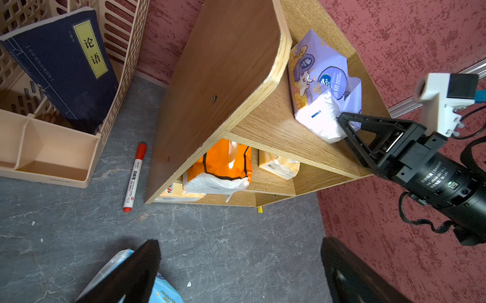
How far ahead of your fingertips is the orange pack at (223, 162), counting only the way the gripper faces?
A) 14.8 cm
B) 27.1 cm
A
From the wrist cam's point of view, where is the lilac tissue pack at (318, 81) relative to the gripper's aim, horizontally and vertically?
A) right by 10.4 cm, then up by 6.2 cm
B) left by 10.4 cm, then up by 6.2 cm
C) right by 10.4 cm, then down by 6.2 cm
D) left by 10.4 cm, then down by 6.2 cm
A
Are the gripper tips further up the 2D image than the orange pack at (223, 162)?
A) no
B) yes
A
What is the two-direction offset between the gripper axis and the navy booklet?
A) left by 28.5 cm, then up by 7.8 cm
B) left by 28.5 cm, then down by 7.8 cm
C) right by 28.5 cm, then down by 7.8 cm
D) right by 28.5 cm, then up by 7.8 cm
A
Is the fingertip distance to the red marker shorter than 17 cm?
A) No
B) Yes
A
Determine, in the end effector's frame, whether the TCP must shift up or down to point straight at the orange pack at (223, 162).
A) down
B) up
A
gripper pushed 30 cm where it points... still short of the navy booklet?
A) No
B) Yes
A
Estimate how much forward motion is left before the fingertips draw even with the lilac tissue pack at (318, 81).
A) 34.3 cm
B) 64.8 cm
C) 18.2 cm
C
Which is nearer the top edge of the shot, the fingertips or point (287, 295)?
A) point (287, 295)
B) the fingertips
B
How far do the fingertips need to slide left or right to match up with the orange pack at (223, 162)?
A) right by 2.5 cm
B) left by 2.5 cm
B
